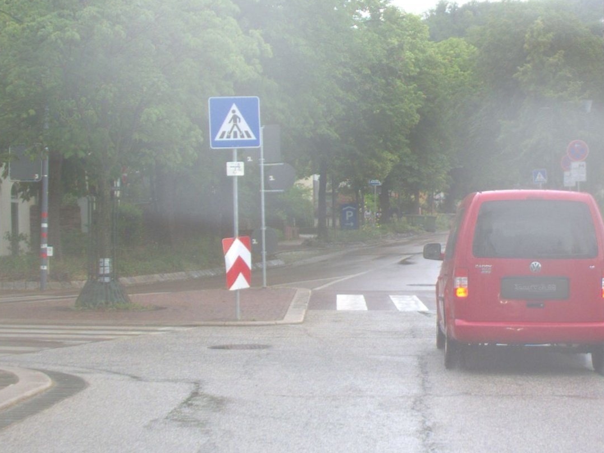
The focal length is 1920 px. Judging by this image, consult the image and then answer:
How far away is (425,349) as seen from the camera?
2242 cm

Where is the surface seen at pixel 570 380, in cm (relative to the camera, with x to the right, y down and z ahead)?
(258, 147, 1840)

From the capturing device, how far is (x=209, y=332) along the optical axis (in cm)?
2545

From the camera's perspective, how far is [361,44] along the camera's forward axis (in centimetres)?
5245

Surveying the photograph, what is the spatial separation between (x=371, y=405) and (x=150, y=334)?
10260mm

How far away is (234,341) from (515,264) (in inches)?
253

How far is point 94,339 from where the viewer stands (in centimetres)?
2441

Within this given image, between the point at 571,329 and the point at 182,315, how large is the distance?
38.5ft

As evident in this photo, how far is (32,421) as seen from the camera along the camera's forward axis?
14.5 meters

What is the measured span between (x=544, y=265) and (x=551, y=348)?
0.81 metres

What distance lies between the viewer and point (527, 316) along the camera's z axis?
1847cm

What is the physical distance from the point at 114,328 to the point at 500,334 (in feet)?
32.6

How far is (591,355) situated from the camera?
62.7ft

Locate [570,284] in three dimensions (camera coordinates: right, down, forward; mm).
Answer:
(2565, 552, 18358)

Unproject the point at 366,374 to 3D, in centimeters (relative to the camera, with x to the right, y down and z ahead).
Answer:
(64, 145, 1884)

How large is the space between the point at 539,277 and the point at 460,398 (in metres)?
2.49

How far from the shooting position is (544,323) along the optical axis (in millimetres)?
18462

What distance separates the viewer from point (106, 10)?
28852mm
